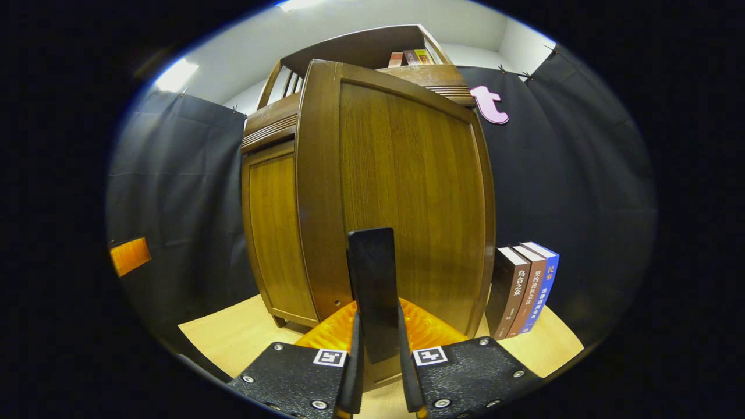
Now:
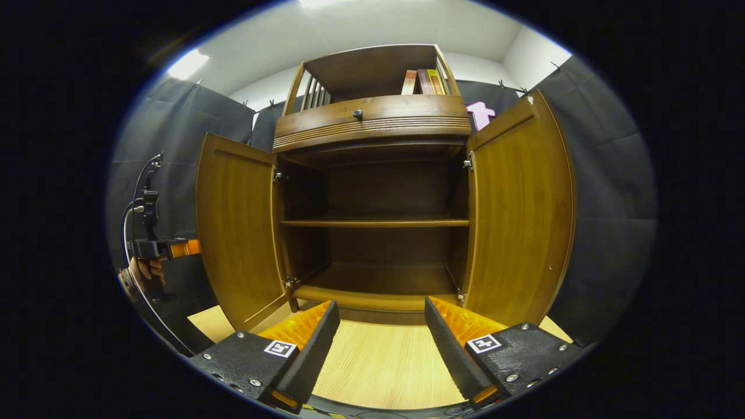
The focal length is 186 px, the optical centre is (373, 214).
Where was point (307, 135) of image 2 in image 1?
[275, 128]
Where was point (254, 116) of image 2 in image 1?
[245, 119]
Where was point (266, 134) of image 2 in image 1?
hidden
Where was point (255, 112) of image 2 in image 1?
[246, 115]
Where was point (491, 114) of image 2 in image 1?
[496, 98]
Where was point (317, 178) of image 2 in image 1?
hidden
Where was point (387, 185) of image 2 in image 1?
hidden
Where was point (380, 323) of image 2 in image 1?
hidden
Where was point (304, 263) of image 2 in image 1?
hidden
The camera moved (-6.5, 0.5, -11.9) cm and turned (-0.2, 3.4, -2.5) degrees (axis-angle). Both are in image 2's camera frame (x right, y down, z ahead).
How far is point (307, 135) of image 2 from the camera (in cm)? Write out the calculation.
In image 1: (275, 128)
Lens distortion: too large to triangulate
Depth ≈ 47.6 cm
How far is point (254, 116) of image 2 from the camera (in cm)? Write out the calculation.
In image 1: (245, 119)
Lens distortion: too large to triangulate
Depth ≈ 111.0 cm
